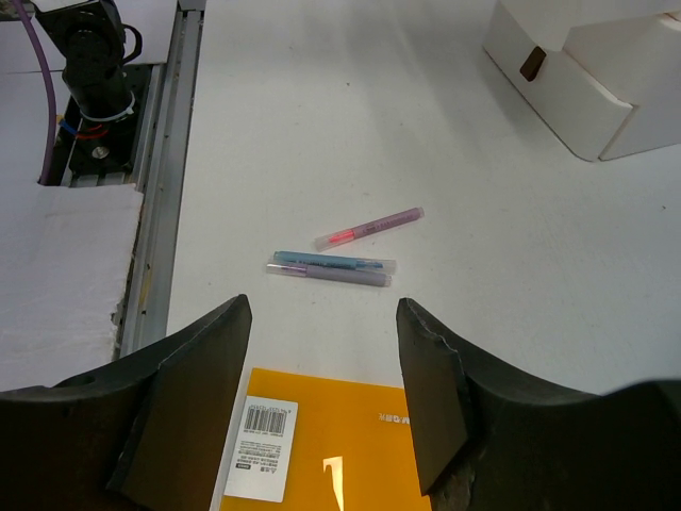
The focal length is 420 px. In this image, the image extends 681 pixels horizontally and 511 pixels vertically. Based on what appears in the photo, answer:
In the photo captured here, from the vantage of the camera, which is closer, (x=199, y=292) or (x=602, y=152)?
(x=199, y=292)

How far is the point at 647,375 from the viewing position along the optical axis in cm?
35.6

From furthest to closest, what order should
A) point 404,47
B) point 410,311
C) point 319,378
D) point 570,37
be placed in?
point 404,47 → point 570,37 → point 319,378 → point 410,311

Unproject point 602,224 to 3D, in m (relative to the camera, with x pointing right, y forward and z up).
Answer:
(0.282, 0.445, 0.041)

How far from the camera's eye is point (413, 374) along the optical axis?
0.122m

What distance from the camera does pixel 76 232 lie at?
0.429m

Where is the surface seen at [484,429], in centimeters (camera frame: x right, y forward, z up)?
(2.2, 6.3, -2.5)

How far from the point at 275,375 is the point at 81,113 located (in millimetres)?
406

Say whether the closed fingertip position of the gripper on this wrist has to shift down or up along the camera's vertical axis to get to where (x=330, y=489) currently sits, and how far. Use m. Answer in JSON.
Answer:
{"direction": "down", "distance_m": 0.148}

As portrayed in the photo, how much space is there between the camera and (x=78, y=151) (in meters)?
0.481

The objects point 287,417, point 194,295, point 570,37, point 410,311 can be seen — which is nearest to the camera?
point 410,311

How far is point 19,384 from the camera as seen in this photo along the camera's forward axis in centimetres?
34.3

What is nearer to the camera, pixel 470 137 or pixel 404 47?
pixel 470 137

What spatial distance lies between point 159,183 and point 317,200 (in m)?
0.188

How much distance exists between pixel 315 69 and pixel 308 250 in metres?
0.309

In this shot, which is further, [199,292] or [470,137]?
[470,137]

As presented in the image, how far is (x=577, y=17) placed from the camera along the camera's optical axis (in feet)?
1.266

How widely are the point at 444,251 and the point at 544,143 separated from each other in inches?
8.64

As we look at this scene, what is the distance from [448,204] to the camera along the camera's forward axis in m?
0.457

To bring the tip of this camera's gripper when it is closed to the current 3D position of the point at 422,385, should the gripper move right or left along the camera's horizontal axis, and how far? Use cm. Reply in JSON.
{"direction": "right", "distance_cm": 2.8}

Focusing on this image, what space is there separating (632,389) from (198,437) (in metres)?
0.091

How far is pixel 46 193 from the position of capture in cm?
45.9

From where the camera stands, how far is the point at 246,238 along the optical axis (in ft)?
1.406

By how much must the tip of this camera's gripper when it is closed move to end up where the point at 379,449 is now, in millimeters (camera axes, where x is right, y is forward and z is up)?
(36, 168, -127)

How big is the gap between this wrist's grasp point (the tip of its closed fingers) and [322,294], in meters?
0.246

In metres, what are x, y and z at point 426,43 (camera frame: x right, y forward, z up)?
(0.129, 0.628, 0.332)

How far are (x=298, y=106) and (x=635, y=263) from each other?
16.85 inches
